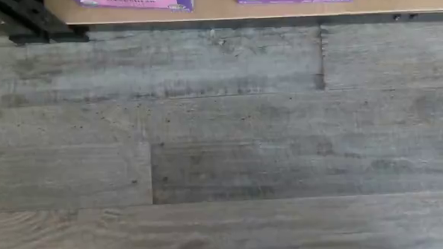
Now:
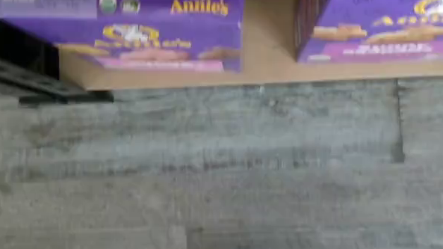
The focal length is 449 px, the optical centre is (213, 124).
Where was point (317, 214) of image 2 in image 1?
[256, 131]
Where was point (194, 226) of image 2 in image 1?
[157, 142]
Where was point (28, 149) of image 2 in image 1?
[16, 80]
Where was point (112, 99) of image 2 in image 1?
[87, 39]
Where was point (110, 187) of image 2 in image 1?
[86, 111]
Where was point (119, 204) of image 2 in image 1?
[94, 125]
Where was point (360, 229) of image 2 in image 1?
[289, 142]
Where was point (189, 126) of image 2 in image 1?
[152, 61]
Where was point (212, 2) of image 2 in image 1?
out of view
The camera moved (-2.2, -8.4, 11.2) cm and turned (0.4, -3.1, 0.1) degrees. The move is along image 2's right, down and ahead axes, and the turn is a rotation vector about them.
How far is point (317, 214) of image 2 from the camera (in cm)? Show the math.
Same point in image 1: (256, 131)
Lens distortion: small
With the camera's turn undone = (256, 131) rotated by (-0.4, 3.1, -0.1) degrees = (281, 134)
Shift in y = 134 - 214 = -80 px
Pixels from centre = 134 - 124 = 10 px
Depth = (focal length × move down - pixels from centre × move ahead) / shift = (449 × (-8.4) - 10 × 11.2) / (-80) = (-3771.6 - 112) / (-80) = -3883.6 / (-80) = 48.5 cm
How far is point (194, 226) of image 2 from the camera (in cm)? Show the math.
Same point in image 1: (157, 142)
Lens distortion: small
With the camera's turn undone = (157, 142) rotated by (-0.4, 3.1, -0.1) degrees = (182, 145)
Shift in y = 145 - 226 = -81 px
Pixels from centre = 145 - 124 = 21 px
Depth = (focal length × move down - pixels from centre × move ahead) / shift = (449 × (-8.4) - 21 × 11.2) / (-81) = (-3771.6 - 235.2) / (-81) = -4006.8 / (-81) = 49.5 cm
